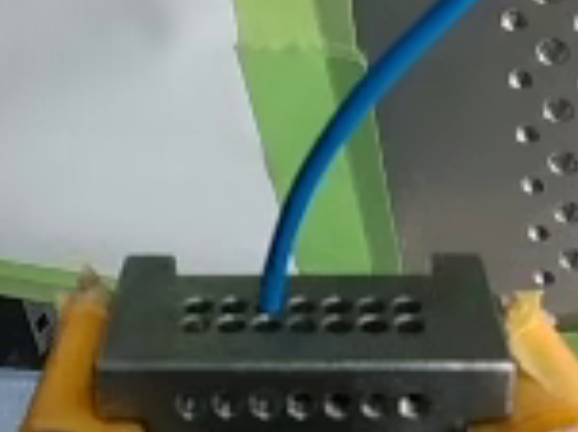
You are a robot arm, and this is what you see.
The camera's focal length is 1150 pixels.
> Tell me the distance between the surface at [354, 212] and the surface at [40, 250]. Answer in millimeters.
That's roughly 166 mm.
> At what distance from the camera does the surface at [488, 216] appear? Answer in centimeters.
It's roughly 37.3 cm from the lens.
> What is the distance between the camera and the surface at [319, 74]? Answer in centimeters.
Estimated at 35.8 cm.
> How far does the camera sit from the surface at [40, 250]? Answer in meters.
That's 0.498 m.
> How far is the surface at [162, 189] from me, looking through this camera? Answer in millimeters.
Its depth is about 431 mm.
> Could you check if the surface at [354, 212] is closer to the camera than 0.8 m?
yes
